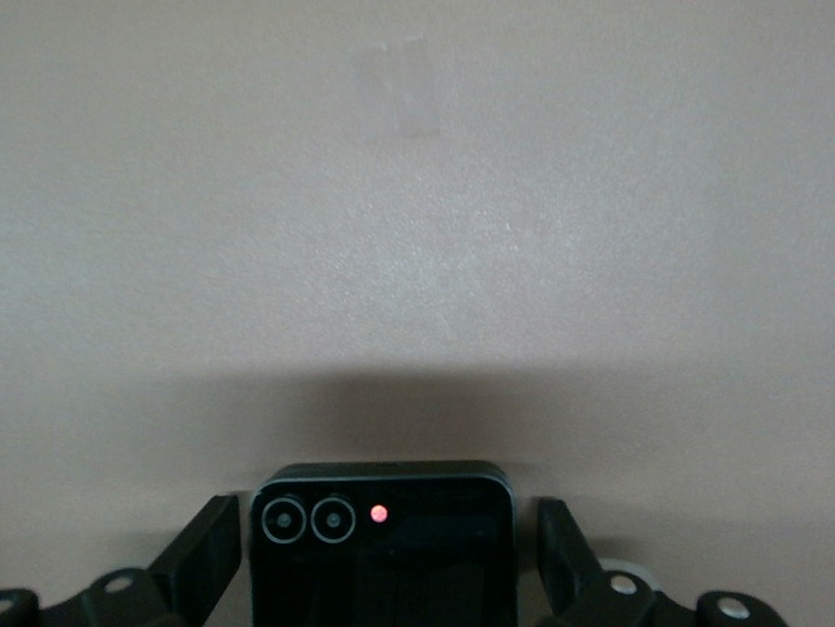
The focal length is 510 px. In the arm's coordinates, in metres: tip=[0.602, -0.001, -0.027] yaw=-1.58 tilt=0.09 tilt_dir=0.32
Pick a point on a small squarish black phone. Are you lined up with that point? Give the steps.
Small squarish black phone: at (385, 547)
Where the gripper would land: (389, 510)
Offset right in the image: about 0.002 m
Offset up in the image: about 0.001 m
Image right, in the arm's axes = (cos(yaw), sin(yaw)) = (cos(-1.58), sin(-1.58)) = (-0.009, -1.000)
Image up, in the arm's axes = (-sin(yaw), cos(yaw)) = (1.000, -0.009)
Move = offset right * image right + offset up * image up = 0.002 * (-0.009, -1.000) + 0.001 * (1.000, -0.009) = (0.001, -0.002) m
Target = tip + move = (0.602, -0.001) + (0.001, -0.002) = (0.603, -0.003) m
Distance to move = sqrt(0.001^2 + (-0.002)^2) = 0.002 m
Lined up (within 0.02 m)? 0.002 < 0.02, so yes
